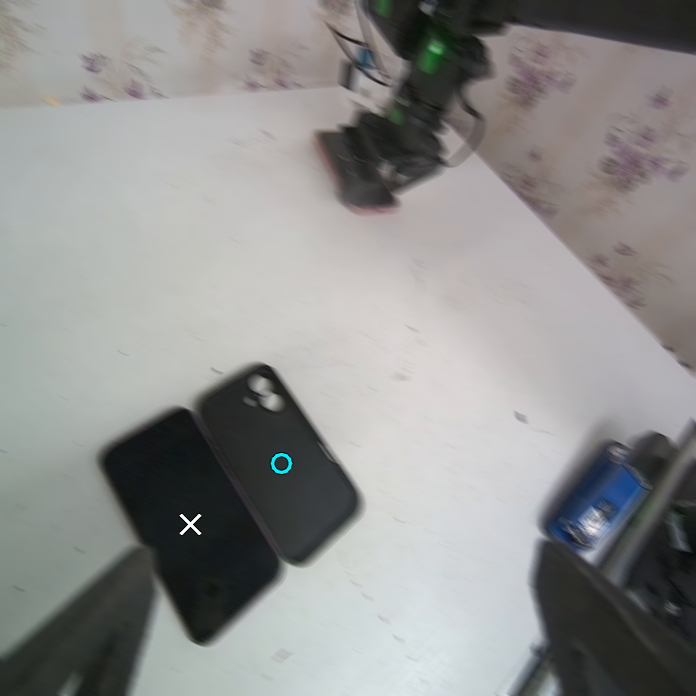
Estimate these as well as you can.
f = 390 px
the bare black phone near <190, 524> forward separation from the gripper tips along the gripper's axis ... 13.7 centimeters
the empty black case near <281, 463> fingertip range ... 24.3 centimeters
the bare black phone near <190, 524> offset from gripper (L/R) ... 11.6 centimeters to the left
